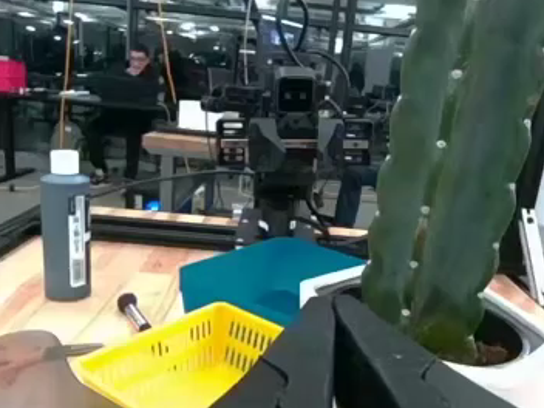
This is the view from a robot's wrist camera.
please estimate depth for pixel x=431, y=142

~23.5 centimetres

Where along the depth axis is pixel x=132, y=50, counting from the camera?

~477.3 centimetres

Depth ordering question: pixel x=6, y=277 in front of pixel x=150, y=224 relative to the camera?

Yes

